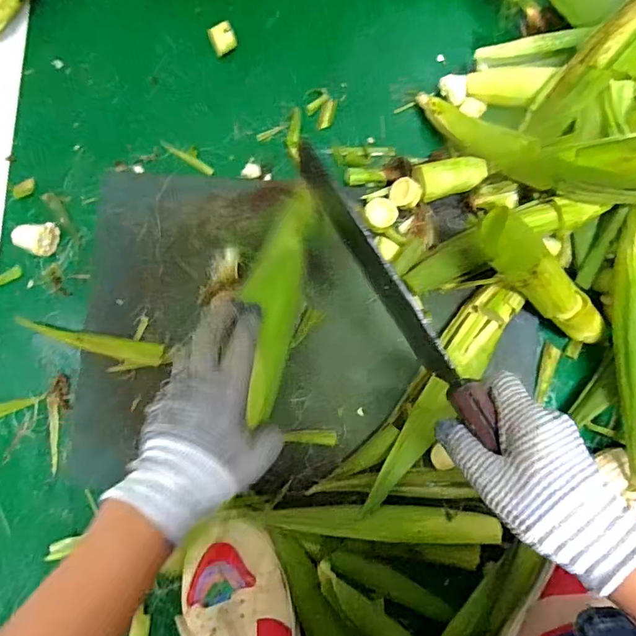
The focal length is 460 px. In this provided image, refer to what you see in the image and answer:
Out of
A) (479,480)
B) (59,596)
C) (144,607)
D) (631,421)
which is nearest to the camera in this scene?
(59,596)

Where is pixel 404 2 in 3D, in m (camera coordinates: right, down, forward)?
(0.090, -0.327, 0.483)

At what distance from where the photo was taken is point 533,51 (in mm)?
434

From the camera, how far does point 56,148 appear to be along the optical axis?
48.4 centimetres

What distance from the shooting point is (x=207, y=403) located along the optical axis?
12.45 inches

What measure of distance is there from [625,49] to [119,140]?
0.474 m

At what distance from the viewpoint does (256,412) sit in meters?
0.365

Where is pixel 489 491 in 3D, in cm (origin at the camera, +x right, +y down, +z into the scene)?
(10.4, 10.6, 28.3)

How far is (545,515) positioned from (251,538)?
10.25 inches

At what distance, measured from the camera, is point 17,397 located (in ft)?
1.537

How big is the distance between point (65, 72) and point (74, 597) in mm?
492

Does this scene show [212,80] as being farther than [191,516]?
Yes

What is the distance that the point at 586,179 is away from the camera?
38.1 cm

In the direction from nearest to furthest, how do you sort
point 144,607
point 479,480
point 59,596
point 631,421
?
point 59,596 < point 479,480 < point 631,421 < point 144,607

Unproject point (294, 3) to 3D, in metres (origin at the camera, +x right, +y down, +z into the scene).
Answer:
(-0.025, -0.324, 0.479)

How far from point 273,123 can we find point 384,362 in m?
0.269

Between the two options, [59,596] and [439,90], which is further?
[439,90]

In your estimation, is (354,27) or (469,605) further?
(354,27)

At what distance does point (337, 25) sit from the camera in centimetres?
48.4

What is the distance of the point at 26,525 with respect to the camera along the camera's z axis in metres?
0.461

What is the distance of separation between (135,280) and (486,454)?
1.149ft

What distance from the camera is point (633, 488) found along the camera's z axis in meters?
0.401

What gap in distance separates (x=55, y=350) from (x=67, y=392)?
0.145 ft
